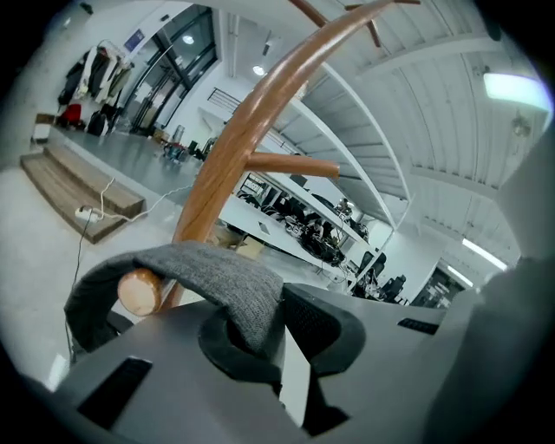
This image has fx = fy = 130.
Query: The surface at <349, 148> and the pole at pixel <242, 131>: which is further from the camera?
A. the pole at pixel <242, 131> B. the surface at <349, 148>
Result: B. the surface at <349, 148>
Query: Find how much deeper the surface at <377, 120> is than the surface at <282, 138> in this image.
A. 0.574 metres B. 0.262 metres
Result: B. 0.262 metres
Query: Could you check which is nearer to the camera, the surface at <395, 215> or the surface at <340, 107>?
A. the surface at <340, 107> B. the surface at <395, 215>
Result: A. the surface at <340, 107>
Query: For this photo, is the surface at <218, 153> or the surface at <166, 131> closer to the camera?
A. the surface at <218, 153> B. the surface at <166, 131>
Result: A. the surface at <218, 153>
